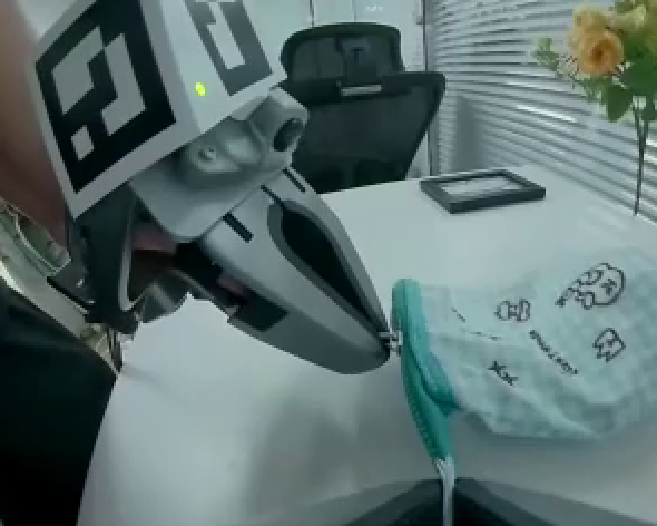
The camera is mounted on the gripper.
Query: Determine whether pixel (x=586, y=478) is located at a distance greater than 7 cm from the camera.
Result: Yes
Query: Looking at this photo, what's the depth of pixel (x=591, y=199)? Tell me briefly.
Result: Depth: 40.4 cm.
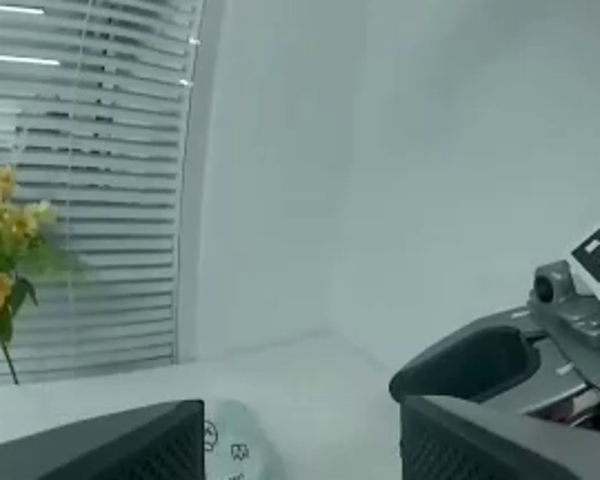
Query: Determine whether pixel (x=243, y=432) is located at a distance greater than 10 cm from the camera.
Result: Yes
Query: Looking at this photo, what's the depth of pixel (x=436, y=36)? Tell me briefly.
Result: Depth: 45.7 cm.
